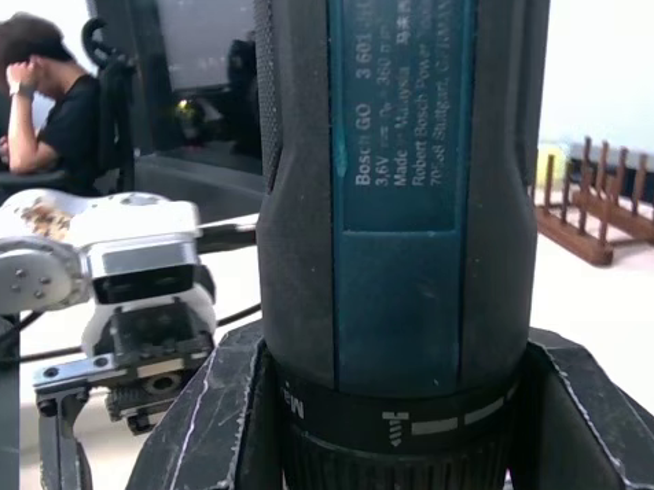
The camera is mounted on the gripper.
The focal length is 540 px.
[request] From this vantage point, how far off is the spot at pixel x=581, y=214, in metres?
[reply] 0.602 metres
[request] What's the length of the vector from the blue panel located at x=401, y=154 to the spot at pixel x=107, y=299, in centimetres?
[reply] 21.0 centimetres
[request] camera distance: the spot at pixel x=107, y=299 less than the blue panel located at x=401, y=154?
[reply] no
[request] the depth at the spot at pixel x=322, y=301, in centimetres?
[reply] 6.5 centimetres
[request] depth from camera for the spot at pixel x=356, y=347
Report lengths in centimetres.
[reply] 6.5 centimetres
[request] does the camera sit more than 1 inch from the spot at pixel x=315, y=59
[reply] yes
